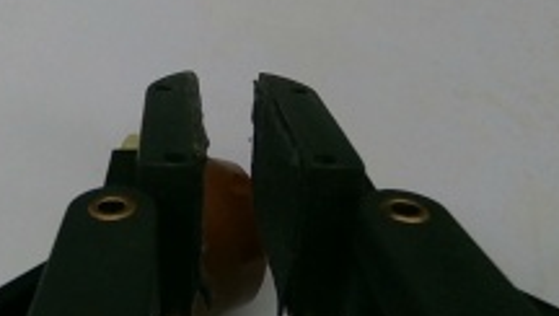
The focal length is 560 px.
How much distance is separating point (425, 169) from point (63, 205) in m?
0.119

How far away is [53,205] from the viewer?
176 millimetres

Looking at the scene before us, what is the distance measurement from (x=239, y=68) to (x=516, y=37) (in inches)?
4.26

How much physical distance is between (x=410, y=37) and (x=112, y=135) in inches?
4.78

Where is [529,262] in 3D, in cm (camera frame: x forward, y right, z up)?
(18.4, 7.2, -3.0)

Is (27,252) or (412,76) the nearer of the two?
(27,252)

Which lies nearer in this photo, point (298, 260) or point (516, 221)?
point (298, 260)

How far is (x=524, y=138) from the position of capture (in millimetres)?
207

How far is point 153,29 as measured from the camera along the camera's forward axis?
0.220 m

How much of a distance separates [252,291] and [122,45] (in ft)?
0.375

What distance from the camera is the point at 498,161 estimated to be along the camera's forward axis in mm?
201

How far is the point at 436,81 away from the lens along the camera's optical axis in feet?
0.713

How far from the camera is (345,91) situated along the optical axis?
0.693 feet

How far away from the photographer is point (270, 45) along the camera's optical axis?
0.221 meters

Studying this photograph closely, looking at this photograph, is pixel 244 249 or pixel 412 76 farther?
pixel 412 76

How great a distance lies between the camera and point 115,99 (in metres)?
0.200

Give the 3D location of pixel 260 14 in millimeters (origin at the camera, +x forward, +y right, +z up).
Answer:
(228, -8, 59)

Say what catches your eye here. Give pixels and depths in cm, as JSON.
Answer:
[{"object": "brown capsule", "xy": [229, 226], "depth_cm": 13.1}]
